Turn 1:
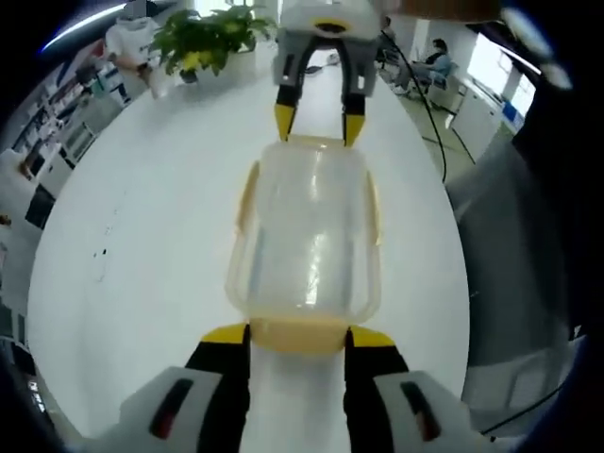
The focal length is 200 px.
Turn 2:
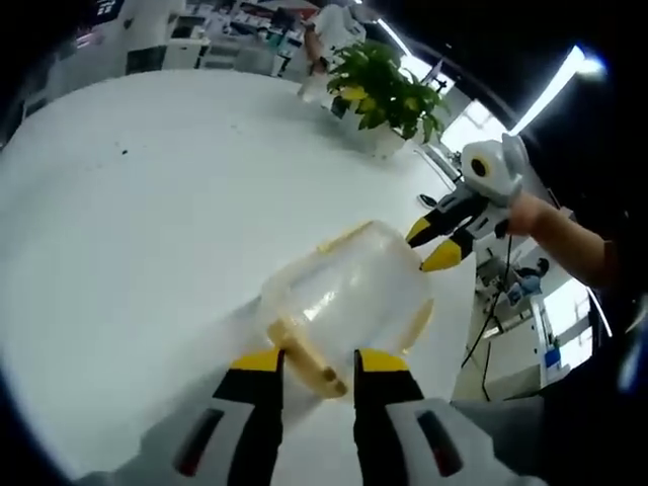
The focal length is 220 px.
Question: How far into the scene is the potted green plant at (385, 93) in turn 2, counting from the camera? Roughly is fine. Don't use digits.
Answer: four hundred ten millimetres

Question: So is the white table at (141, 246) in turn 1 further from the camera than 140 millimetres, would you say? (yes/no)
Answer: yes

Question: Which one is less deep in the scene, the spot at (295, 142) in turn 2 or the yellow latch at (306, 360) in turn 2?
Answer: the yellow latch at (306, 360) in turn 2

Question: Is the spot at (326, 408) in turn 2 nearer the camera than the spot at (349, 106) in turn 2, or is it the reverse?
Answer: the spot at (326, 408) in turn 2

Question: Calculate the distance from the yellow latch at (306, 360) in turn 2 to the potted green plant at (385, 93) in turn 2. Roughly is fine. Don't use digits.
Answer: five hundred seventy-two millimetres

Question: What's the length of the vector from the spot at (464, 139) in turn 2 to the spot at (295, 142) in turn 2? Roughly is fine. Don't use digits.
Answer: five thousand six hundred seventy-seven millimetres

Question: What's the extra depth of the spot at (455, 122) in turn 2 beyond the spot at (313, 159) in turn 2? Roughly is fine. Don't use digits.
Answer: three thousand four hundred eighty millimetres

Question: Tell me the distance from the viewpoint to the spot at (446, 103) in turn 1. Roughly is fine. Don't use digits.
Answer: two thousand three hundred millimetres

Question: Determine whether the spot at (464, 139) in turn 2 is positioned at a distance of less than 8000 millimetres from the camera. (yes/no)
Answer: yes

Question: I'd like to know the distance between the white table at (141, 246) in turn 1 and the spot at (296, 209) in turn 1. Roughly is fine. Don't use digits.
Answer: two hundred forty-two millimetres

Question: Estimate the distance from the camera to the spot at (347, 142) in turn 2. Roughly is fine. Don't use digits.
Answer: five hundred sixty-four millimetres

